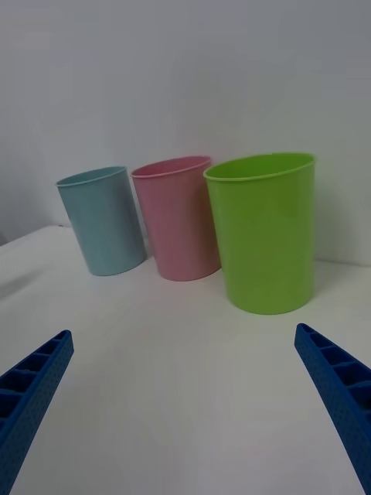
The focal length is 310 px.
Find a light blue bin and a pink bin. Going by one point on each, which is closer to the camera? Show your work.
Light blue bin: pixel (103, 215), depth ≈ 62.9 cm
Pink bin: pixel (175, 205), depth ≈ 52.3 cm
Compare the depths: 52.3 < 62.9
Closer to the camera: pink bin
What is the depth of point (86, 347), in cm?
48.7
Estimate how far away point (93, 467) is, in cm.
32.2
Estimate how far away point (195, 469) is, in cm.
30.2
